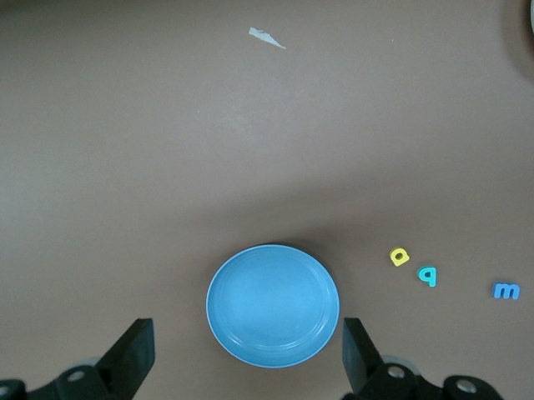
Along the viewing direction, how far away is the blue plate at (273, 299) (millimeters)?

About 496 mm.

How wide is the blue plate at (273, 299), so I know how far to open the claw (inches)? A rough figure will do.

About 8 in.

